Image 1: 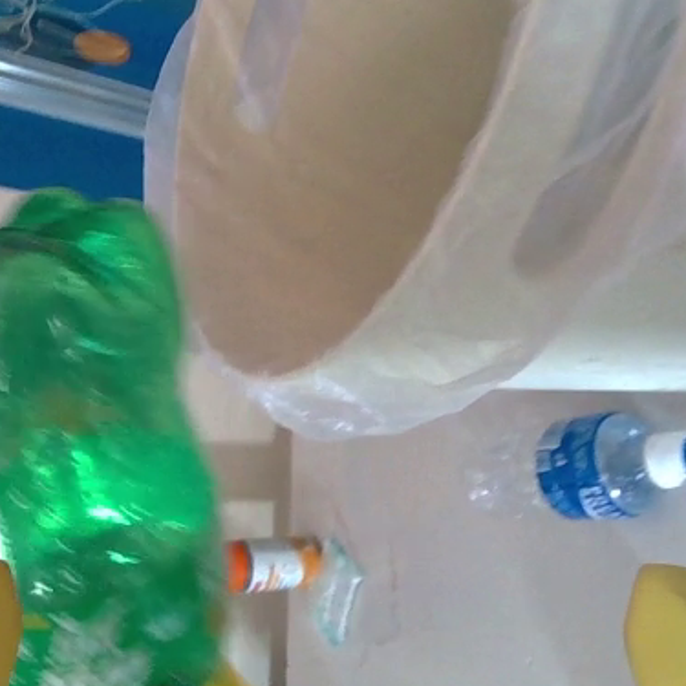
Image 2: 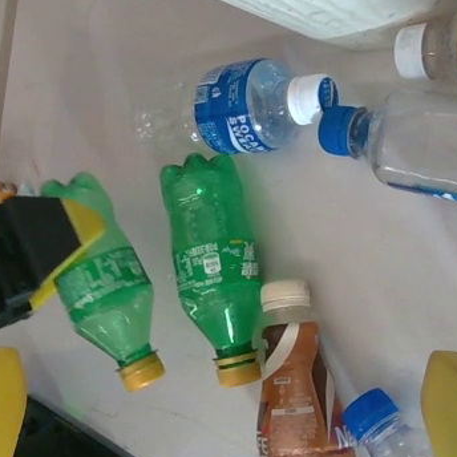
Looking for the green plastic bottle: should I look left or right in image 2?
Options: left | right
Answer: left
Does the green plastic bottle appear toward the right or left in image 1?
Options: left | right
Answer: left
